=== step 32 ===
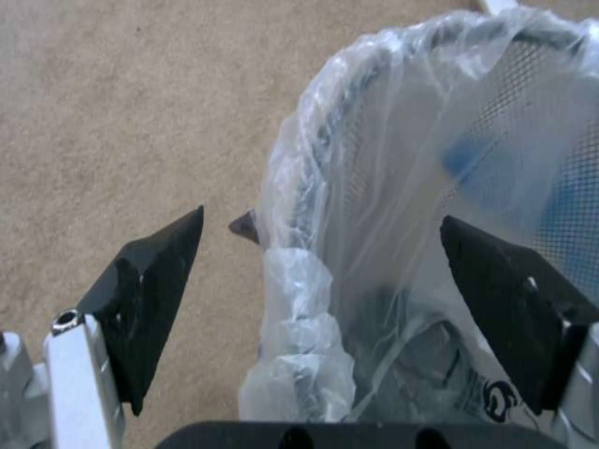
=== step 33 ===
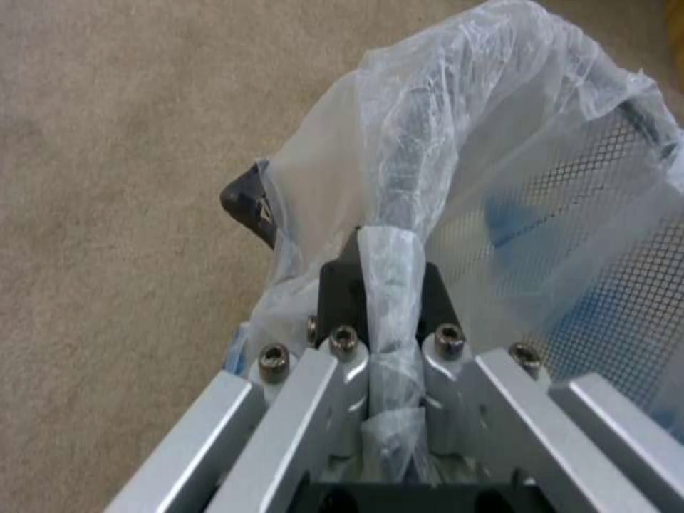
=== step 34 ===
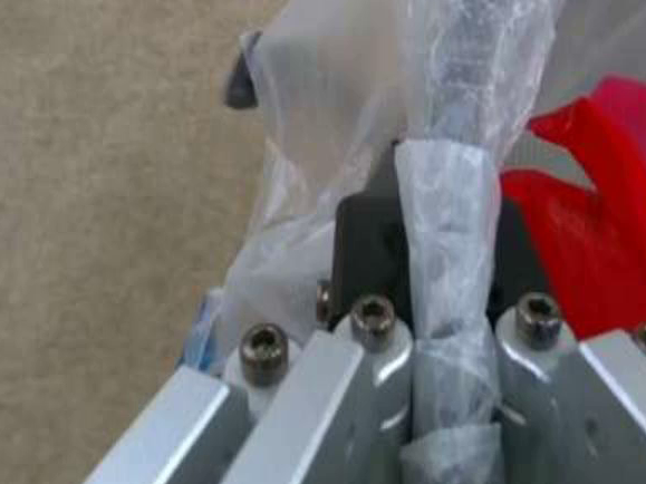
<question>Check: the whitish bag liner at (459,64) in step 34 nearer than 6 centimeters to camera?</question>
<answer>no</answer>
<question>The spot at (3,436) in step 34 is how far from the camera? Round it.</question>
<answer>The z-distance from the camera to the spot at (3,436) in step 34 is 33 centimeters.</answer>
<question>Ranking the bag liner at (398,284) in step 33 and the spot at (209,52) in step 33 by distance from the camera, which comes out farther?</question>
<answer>Checking the bag liner at (398,284) in step 33 against the spot at (209,52) in step 33, the farther from the camera turns out to be the spot at (209,52) in step 33.</answer>
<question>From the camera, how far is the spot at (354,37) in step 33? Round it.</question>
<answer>The picture puts the spot at (354,37) in step 33 at a depth of 63 centimeters.</answer>
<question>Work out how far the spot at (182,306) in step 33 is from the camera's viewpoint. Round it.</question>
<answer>The distance between the lens and the spot at (182,306) in step 33 is 37 centimeters.</answer>
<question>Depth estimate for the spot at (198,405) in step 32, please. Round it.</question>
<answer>The range from the camera to the spot at (198,405) in step 32 is 32 centimeters.</answer>
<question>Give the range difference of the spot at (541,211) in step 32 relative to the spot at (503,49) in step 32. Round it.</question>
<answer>The additional distance from the camera to the spot at (541,211) in step 32, beyond the spot at (503,49) in step 32, is 4 centimeters.</answer>
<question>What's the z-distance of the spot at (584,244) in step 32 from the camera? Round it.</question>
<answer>Looking through the camera, the spot at (584,244) in step 32 is about 19 centimeters away.</answer>
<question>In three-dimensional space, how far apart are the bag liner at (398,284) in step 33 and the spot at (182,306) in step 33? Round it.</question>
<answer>Measured point to point, the bag liner at (398,284) in step 33 and the spot at (182,306) in step 33 are 32 centimeters apart.</answer>
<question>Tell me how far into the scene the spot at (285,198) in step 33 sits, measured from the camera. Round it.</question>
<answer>Looking through the camera, the spot at (285,198) in step 33 is about 18 centimeters away.</answer>
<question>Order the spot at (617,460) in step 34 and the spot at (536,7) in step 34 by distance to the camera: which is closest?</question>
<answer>Between the spot at (617,460) in step 34 and the spot at (536,7) in step 34, the one that comes first in depth is the spot at (617,460) in step 34.</answer>
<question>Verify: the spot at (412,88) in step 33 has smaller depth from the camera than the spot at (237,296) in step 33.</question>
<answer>yes</answer>
